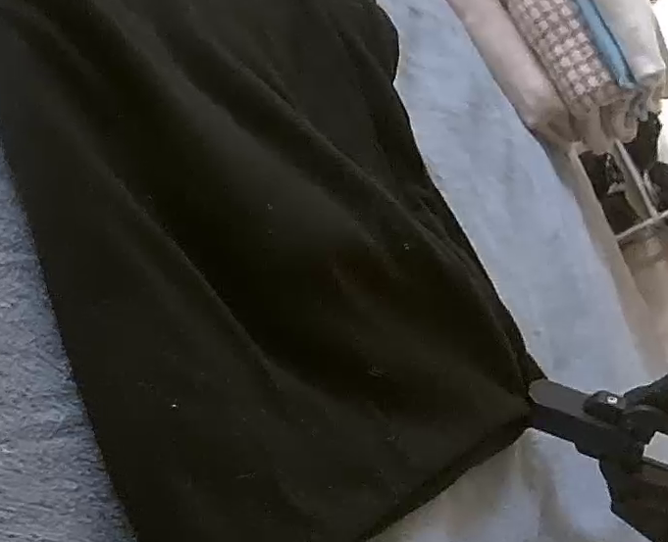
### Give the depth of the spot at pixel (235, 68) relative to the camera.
0.201 meters

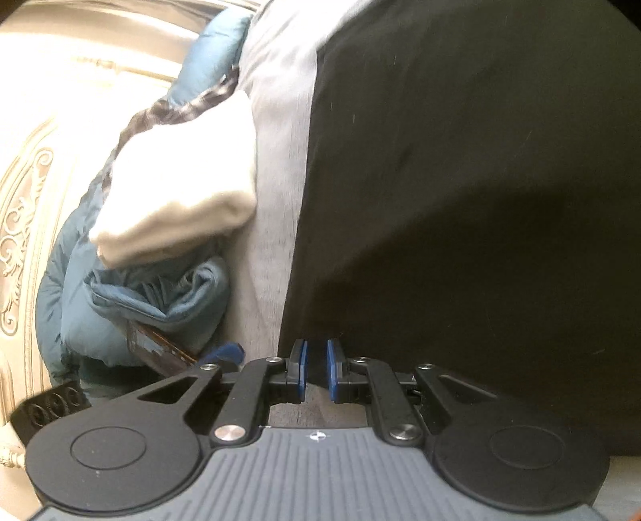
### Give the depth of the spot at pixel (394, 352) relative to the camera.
0.119 meters

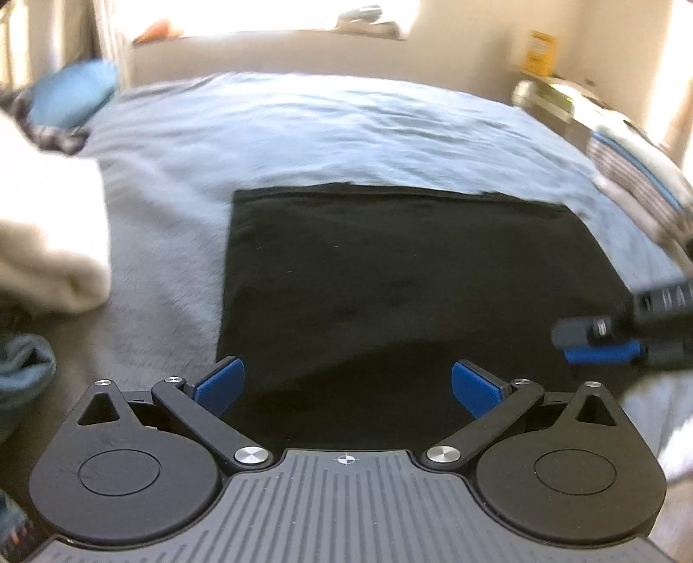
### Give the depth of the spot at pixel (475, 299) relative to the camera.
0.253 meters

